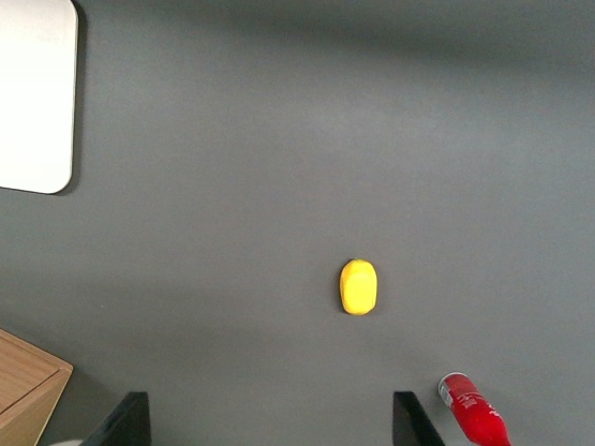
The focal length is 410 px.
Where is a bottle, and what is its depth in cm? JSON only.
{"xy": [481, 422], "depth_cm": 51.9}
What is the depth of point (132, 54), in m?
0.552
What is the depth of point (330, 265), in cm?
60.7
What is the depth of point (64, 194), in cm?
58.7
